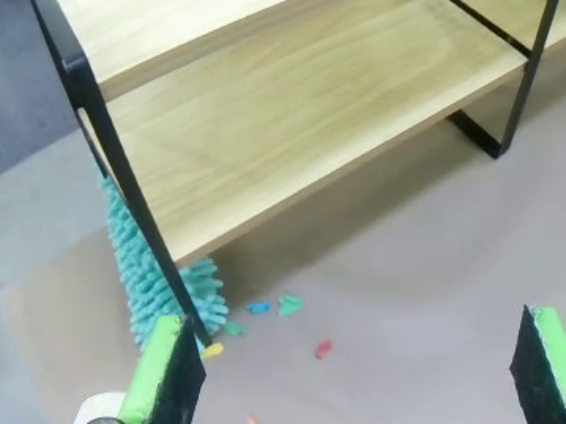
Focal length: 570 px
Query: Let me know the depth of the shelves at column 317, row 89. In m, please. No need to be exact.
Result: 0.51 meters
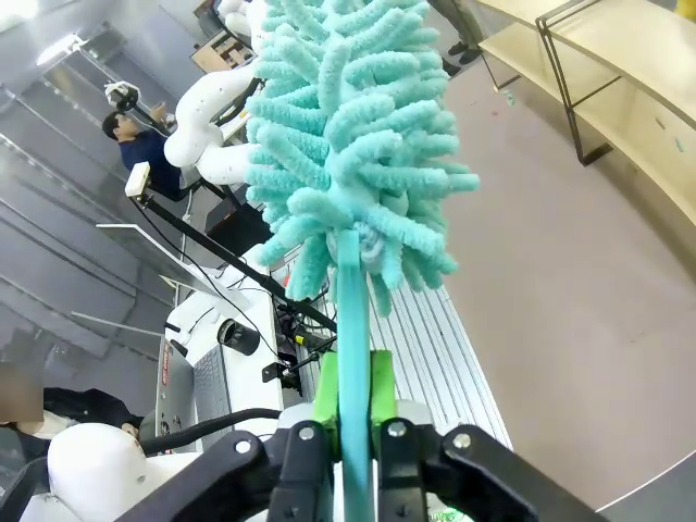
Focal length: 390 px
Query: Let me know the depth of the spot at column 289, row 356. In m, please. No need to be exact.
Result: 1.09 meters
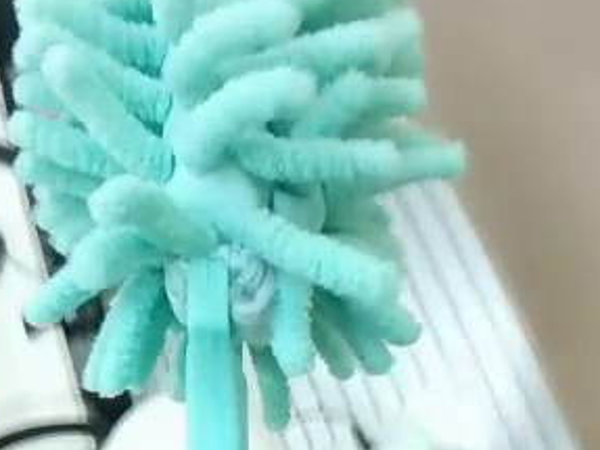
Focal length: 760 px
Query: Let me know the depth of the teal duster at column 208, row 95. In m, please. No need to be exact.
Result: 0.11 meters
